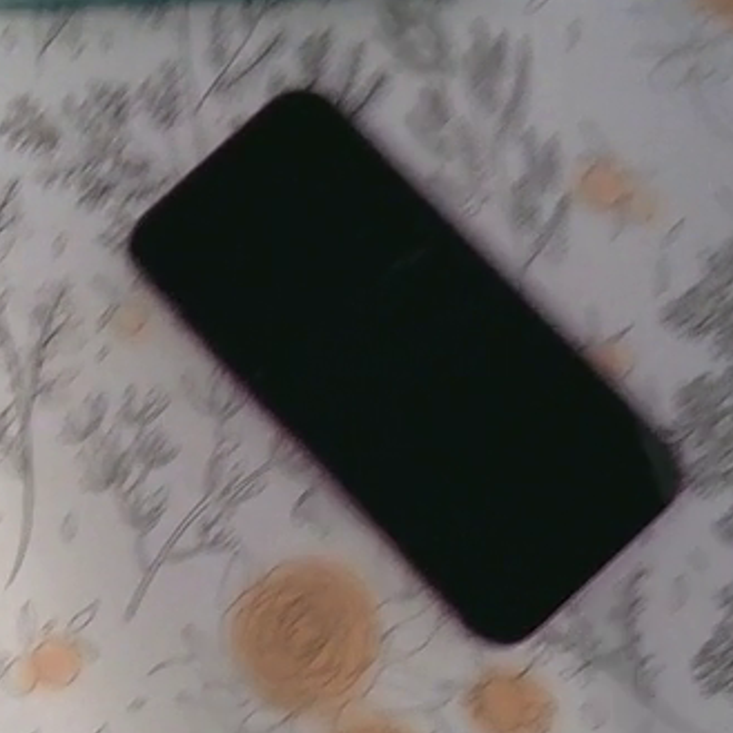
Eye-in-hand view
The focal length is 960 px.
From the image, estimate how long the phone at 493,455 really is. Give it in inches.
Roughly 5.7 inches.
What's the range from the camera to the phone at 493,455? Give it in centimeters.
Roughly 24.1 centimeters.
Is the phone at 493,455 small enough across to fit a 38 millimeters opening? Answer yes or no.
No.
